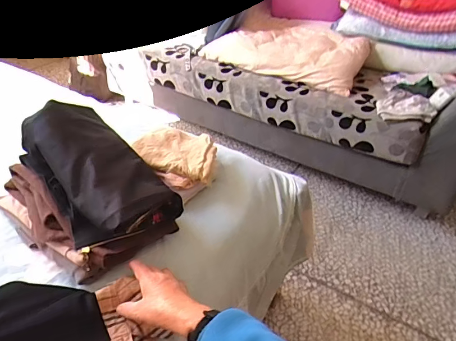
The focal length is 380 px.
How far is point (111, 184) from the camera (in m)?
0.59
